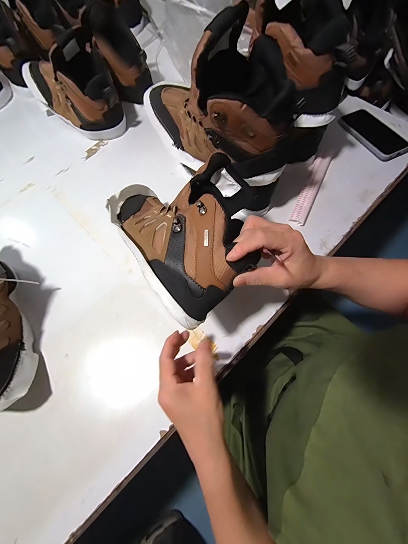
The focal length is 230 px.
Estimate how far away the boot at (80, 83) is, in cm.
54.7
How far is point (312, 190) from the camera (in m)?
0.482
